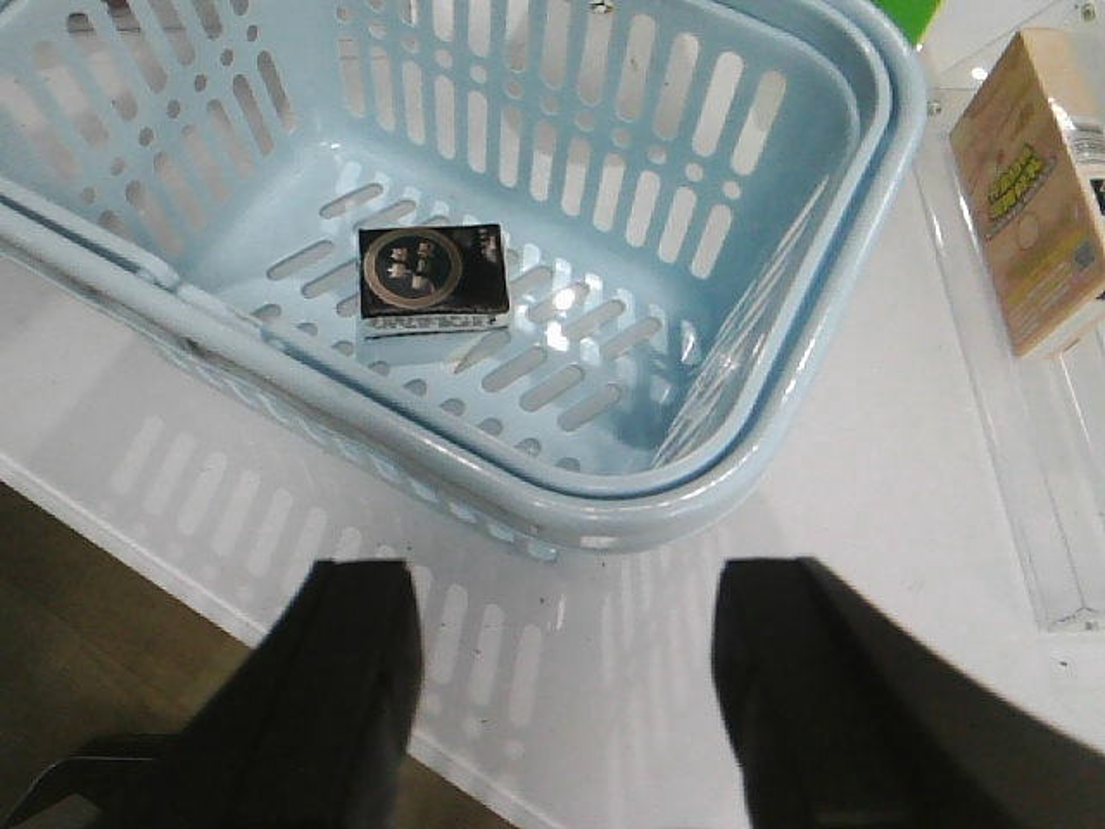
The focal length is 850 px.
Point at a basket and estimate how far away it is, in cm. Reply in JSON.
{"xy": [684, 164], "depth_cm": 38.9}
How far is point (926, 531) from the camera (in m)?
0.42
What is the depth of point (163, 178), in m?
0.40
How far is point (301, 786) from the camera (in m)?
0.07
